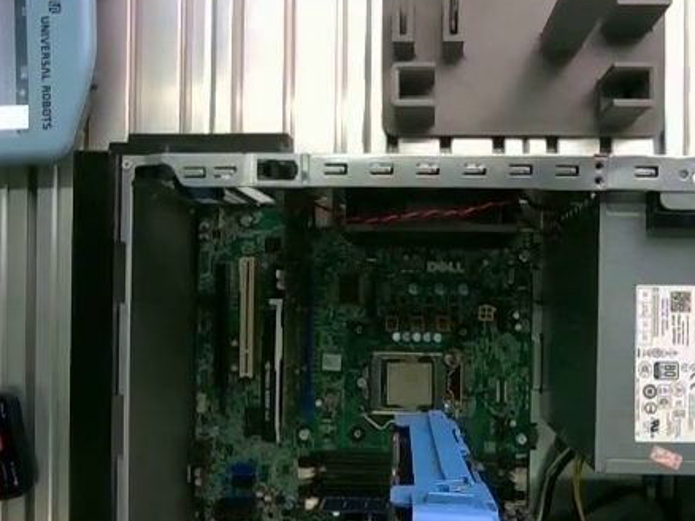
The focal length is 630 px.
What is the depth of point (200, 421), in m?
0.456
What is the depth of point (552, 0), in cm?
45.8
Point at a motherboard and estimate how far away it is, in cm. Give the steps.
Location: (337, 328)
Edge pixels: (198, 372), (532, 381)
Size in the image = √((532 − 198)² + (381 − 372)²) = 334 px
True size ≈ 24.2 cm
Distance from the camera = focal length × true size / size in the image = 630 × 24.2 / 334 = 45.6 cm
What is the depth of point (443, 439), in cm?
20.2
